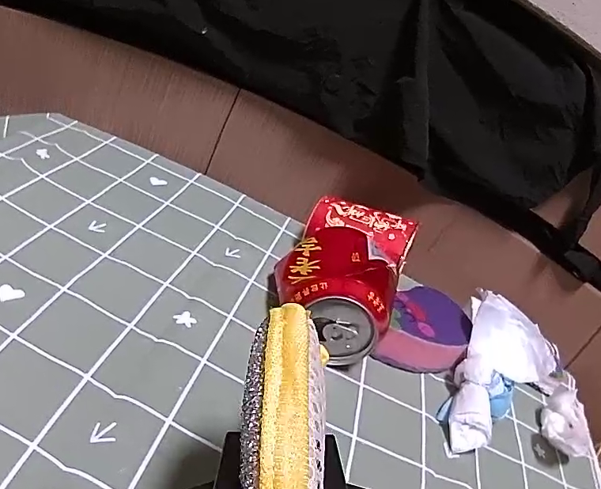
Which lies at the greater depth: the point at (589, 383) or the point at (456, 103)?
The point at (589, 383), by depth.

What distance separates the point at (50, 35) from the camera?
Close to 42.6 centimetres.

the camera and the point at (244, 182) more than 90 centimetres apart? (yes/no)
no

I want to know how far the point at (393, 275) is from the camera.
That's 33.2 centimetres.

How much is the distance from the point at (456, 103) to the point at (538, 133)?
It comes to 7.7 centimetres.

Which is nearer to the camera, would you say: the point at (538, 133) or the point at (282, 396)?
The point at (282, 396) sits closer.

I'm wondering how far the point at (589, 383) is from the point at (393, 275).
About 33.9 centimetres, straight-line.

